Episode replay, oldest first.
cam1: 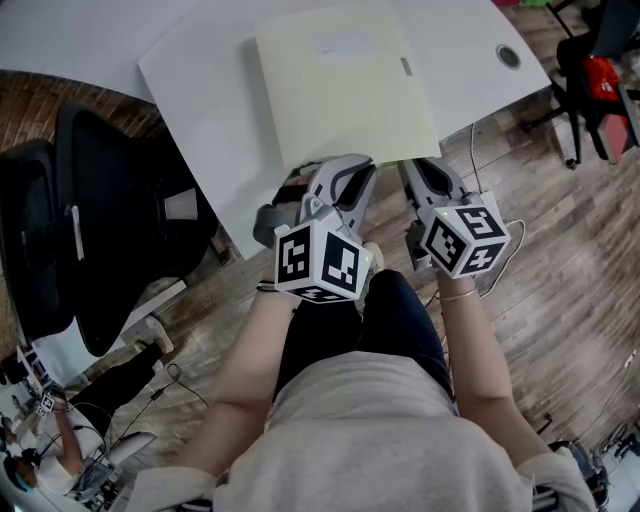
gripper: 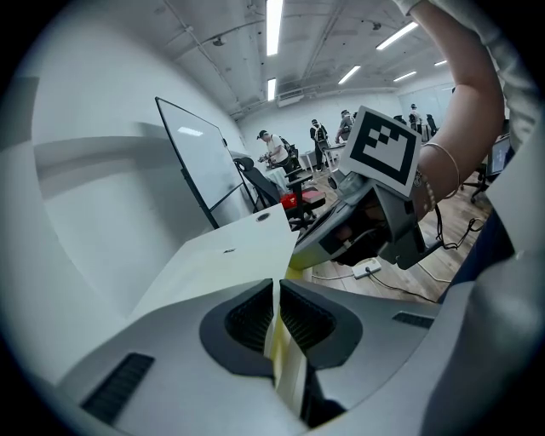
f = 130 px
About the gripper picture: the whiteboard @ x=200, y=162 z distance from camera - 87.0 centimetres
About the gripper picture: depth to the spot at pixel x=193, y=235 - 94.4 centimetres
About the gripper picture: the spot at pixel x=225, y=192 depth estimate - 113.7 centimetres
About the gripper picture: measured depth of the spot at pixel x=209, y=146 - 110.9 centimetres
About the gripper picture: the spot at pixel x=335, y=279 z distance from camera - 89.2 centimetres
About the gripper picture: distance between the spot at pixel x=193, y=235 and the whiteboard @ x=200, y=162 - 58.6 centimetres
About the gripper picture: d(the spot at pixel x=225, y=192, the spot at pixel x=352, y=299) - 121.4 centimetres
